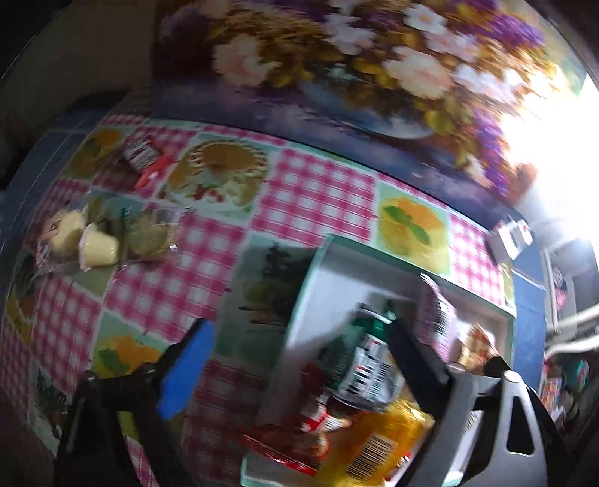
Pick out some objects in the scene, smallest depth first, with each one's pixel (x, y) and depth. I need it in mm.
- red candy packet: [301, 444], 118 mm
- red snack wrapper: [303, 453], 120 mm
- green snack bag: [335, 359], 146 mm
- pink snack package: [435, 326], 167 mm
- brown snack packet: [477, 348], 176 mm
- clear plastic snack packet: [150, 235], 178 mm
- red snack wrapper: [142, 155], 203 mm
- white box with green rim: [344, 273], 213 mm
- floral painting: [225, 176], 235 mm
- floral painting: [410, 228], 251 mm

